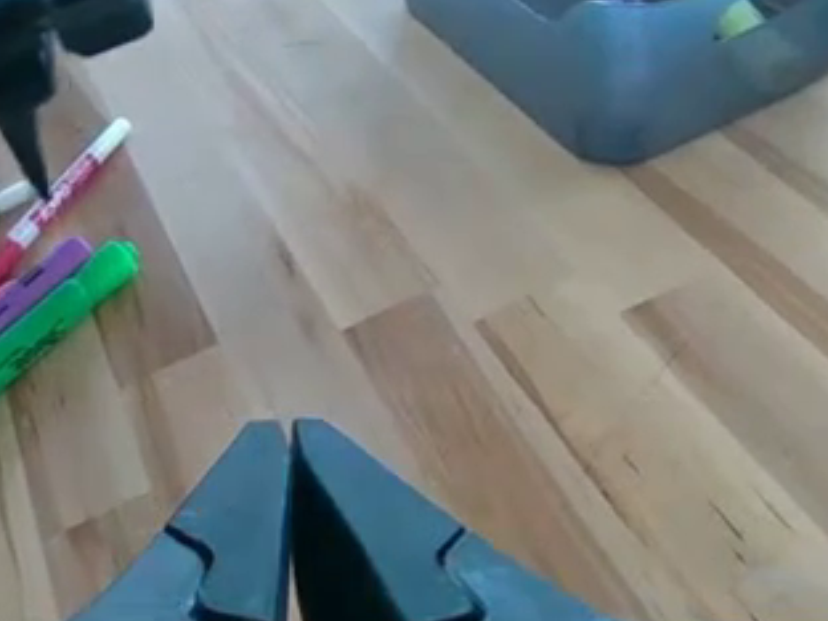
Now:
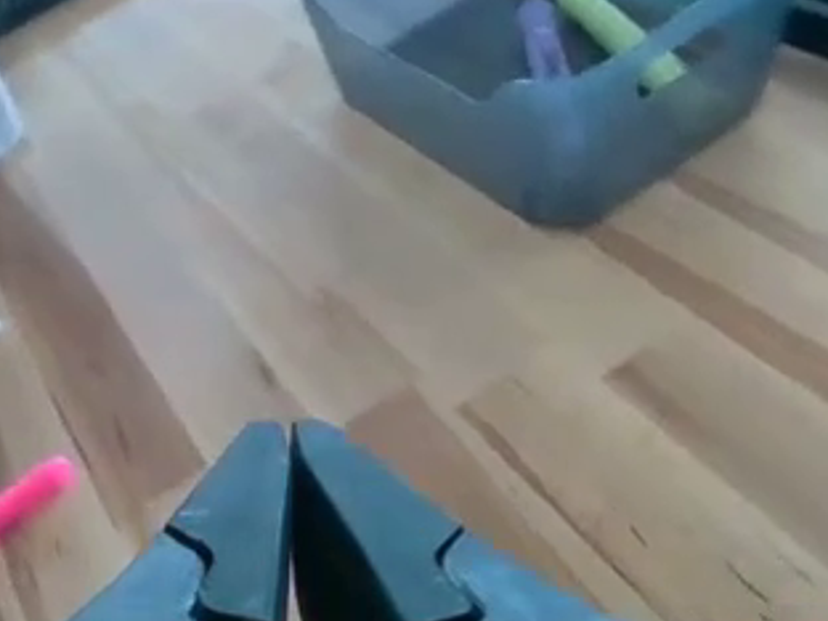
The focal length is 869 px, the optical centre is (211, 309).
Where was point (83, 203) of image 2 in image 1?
[128, 75]
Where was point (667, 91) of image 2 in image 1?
[739, 40]
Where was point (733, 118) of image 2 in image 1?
[803, 80]
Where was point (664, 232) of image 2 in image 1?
[708, 182]
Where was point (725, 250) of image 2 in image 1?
[766, 209]
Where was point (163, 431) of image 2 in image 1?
[179, 304]
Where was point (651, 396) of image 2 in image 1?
[666, 337]
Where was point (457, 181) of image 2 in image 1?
[509, 105]
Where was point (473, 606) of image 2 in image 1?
on the gripper
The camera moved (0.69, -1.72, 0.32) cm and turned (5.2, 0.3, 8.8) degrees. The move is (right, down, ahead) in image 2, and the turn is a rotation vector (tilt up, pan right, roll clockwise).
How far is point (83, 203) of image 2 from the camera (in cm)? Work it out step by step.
Same point in image 1: (128, 75)
Lens distortion: small
With the camera's turn undone = (128, 75) rotated by (-5.2, -0.3, -8.8) degrees = (97, 173)
Parallax in y = 173 - 203 = -30 px
Pixels from centre = 173 - 309 = -136 px
Depth = (focal length * move down - pixels from centre * move ahead) / parallax = (869 * (-1.72) - (-136) * 0.32) / (-30) = (-1494.68 - (-43.52)) / (-30) = -1451.16 / (-30) = 48.4 cm
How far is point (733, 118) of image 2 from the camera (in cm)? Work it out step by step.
Same point in image 1: (803, 80)
Lens distortion: small
With the camera's turn undone = (803, 80) rotated by (-5.2, -0.3, -8.8) degrees = (748, 79)
Parallax in y = 79 - 118 = -39 px
Pixels from centre = 79 - 309 = -230 px
Depth = (focal length * move down - pixels from centre * move ahead) / parallax = (869 * (-1.72) - (-230) * 0.32) / (-39) = (-1494.68 - (-73.6)) / (-39) = -1421.08 / (-39) = 36.4 cm
